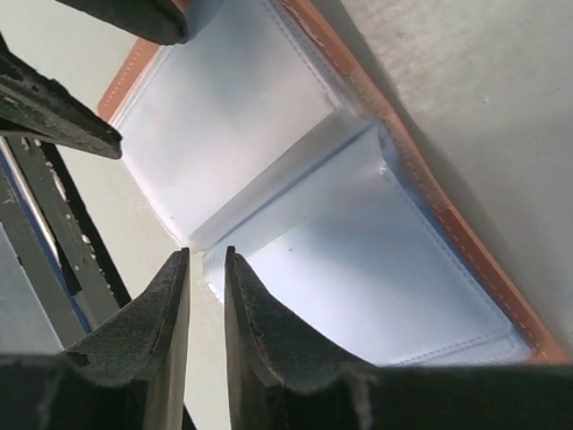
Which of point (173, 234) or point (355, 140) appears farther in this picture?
point (173, 234)

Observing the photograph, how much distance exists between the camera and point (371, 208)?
0.137m

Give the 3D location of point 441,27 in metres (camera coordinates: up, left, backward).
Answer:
(0.043, -0.035, -0.121)

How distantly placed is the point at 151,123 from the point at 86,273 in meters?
0.158

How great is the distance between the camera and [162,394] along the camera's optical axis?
65mm

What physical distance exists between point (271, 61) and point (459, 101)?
50 mm

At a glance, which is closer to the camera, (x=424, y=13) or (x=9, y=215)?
(x=424, y=13)

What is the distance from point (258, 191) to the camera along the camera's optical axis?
0.161 meters

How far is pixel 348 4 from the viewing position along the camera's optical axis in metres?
0.131

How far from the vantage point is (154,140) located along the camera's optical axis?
0.580ft

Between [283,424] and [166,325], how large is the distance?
46 mm

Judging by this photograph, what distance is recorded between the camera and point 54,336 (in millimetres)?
371

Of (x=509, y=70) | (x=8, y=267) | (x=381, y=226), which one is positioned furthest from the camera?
(x=8, y=267)

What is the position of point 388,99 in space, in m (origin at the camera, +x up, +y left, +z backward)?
(0.030, -0.026, -0.136)

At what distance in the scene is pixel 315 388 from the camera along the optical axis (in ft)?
0.132

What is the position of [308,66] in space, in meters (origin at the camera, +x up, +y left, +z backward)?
(0.040, -0.006, -0.136)

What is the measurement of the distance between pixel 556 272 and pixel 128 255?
0.195m

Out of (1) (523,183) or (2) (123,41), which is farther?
(2) (123,41)

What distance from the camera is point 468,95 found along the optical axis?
12.3 cm

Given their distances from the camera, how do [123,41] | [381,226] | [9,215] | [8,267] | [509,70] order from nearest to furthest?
[509,70] → [381,226] → [123,41] → [9,215] → [8,267]

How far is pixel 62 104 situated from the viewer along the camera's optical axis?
11.9 centimetres

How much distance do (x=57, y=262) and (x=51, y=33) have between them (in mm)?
156
